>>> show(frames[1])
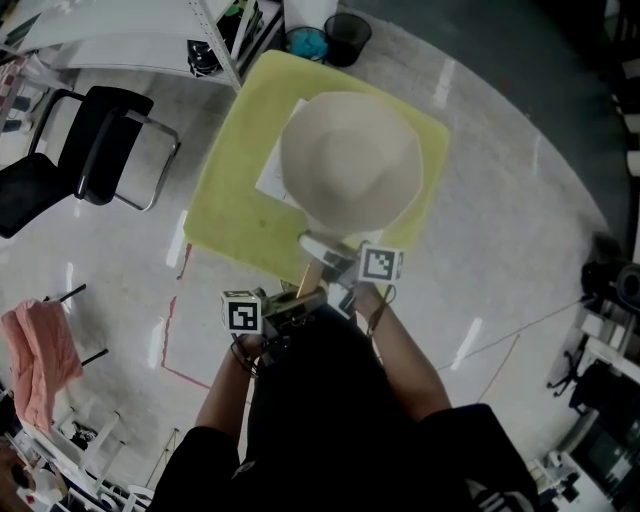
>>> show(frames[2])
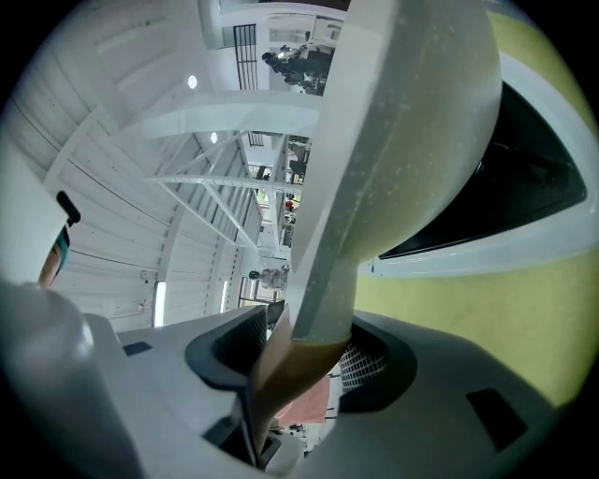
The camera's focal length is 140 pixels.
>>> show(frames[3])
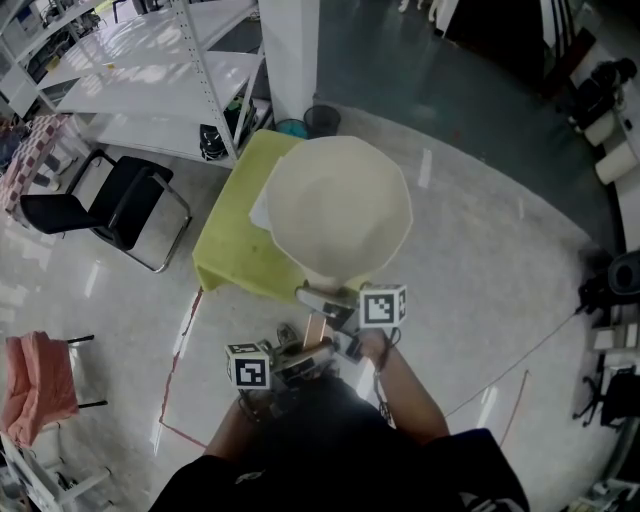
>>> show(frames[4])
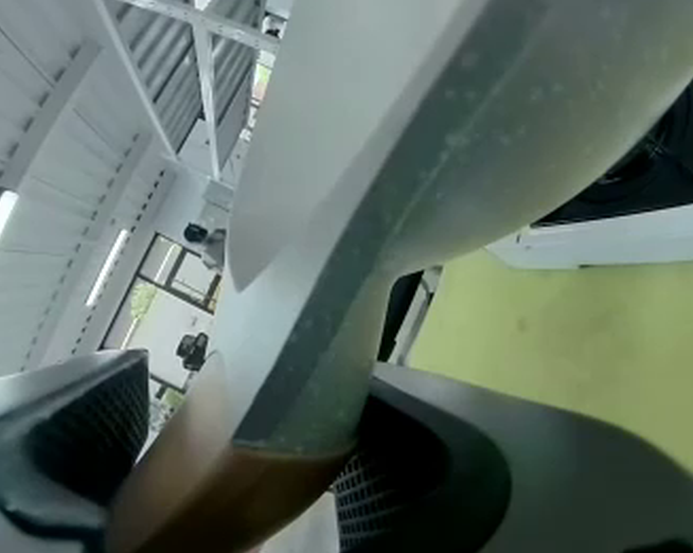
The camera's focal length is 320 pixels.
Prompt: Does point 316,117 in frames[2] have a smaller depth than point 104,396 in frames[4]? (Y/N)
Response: N

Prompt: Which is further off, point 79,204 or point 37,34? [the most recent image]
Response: Point 79,204

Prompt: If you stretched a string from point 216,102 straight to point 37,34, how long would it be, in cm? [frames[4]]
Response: 147.1 centimetres

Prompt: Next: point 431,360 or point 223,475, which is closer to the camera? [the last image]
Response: Point 223,475

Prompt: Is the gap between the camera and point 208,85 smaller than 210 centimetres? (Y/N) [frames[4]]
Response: Y

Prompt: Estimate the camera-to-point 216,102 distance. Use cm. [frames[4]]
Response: 132.7 centimetres

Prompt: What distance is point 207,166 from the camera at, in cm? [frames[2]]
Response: 127.8 centimetres

